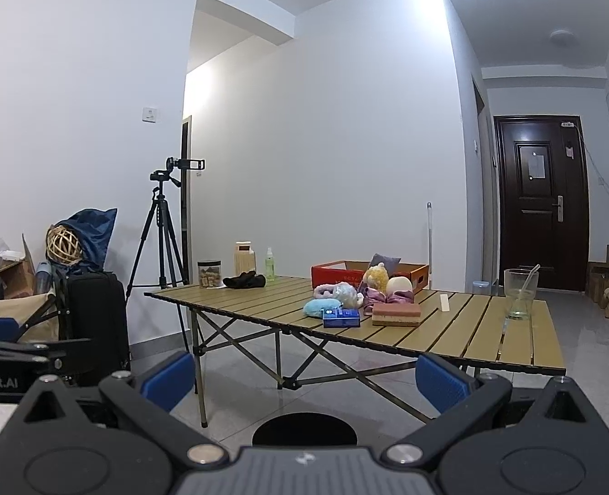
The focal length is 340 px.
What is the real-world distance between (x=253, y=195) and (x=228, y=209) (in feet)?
1.274

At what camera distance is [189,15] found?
1838 mm

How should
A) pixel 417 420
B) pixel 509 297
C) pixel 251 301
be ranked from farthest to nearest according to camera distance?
pixel 417 420 → pixel 251 301 → pixel 509 297

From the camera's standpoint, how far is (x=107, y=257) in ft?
5.187

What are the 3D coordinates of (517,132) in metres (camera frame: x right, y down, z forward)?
(2.673, -1.521, 3.511)

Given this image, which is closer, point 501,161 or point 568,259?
point 568,259

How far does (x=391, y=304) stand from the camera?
707 millimetres

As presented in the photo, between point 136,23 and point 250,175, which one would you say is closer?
point 136,23

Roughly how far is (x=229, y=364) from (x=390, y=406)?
87.7 cm

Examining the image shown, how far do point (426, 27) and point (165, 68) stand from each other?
1.799 m

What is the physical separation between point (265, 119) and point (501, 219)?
3.033 metres

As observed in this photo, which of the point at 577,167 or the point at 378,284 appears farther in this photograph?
the point at 577,167

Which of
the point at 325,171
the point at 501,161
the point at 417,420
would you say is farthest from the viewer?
the point at 501,161

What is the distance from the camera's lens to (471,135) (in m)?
2.125

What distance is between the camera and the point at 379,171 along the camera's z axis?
2292 millimetres

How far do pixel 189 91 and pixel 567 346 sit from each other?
14.971ft

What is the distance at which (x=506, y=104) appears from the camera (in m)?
3.548

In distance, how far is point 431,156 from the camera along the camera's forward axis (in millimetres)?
2058

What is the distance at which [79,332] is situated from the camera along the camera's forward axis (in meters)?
1.065

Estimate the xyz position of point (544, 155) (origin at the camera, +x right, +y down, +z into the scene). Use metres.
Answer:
(2.945, -1.209, 3.324)

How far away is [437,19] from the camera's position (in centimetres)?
190.6

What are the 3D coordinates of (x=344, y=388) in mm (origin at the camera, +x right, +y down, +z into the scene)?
(177, 614, 1384)

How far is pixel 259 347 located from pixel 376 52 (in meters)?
2.246
